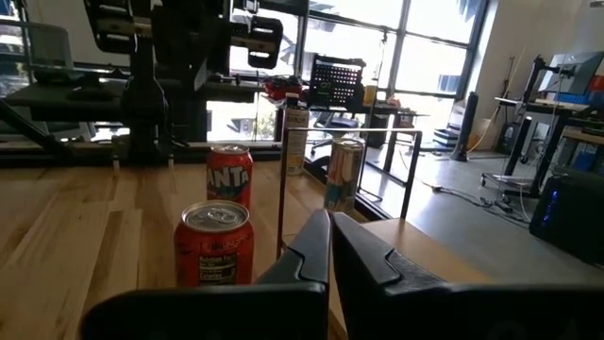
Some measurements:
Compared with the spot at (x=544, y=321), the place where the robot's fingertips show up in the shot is higher.
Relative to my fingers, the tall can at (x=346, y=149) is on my right.
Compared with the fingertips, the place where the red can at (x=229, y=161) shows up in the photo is higher.
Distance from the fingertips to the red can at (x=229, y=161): 0.330 metres.
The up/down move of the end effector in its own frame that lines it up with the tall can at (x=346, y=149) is 0.083 metres down.
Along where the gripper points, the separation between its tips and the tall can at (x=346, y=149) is 0.373 metres.
